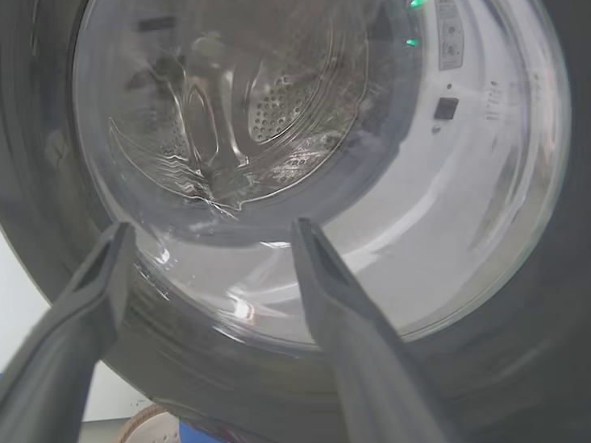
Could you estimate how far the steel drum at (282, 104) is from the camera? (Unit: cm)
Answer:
Its depth is about 40.8 centimeters.
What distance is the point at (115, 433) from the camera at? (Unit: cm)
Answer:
Roughly 53.5 centimeters.
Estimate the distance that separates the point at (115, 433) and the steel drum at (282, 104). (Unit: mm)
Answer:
Looks like 502 millimeters.
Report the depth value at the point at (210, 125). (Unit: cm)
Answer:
It's about 39.4 centimeters away.
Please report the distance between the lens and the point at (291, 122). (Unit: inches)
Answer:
Its depth is about 16.5 inches.
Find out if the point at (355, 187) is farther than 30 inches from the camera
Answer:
no
